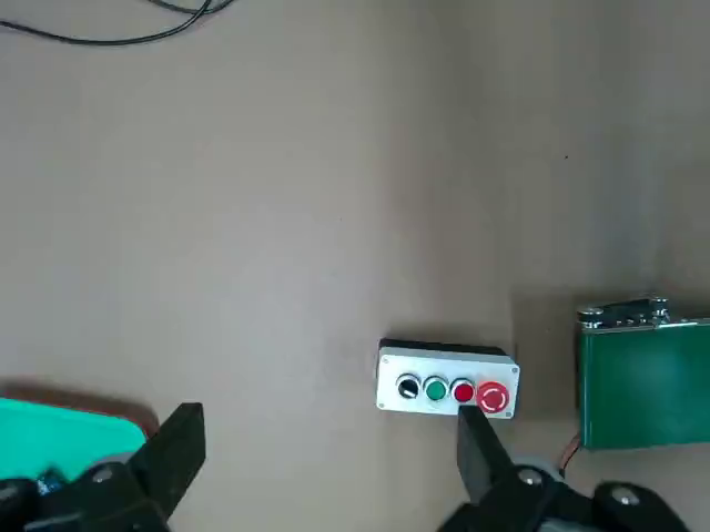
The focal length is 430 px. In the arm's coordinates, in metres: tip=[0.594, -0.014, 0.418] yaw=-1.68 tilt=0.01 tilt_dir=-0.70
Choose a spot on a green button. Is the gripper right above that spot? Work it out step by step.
Green button: pixel (435, 390)
Where the gripper would land: (353, 273)
Gap right in the picture ≈ 0.098 m
Gap up in the picture ≈ -0.133 m
Picture right, in the arm's axes = (cos(yaw), sin(yaw)) = (cos(-1.68), sin(-1.68)) = (-0.109, -0.994)
Picture up, in the arm's axes = (-sin(yaw), cos(yaw)) = (0.994, -0.109)
Move = gap right × picture right + gap up × picture up = 0.098 × (-0.109, -0.994) + (-0.133) × (0.994, -0.109) = (-0.143, -0.083) m
Goal = tip + move = (0.594, -0.014) + (-0.143, -0.083) = (0.451, -0.097) m
Length of the move = √((-0.143)² + (-0.083)²) = 0.165 m
Lined up (within 0.02 m)? 0.165 ≥ 0.02, so no
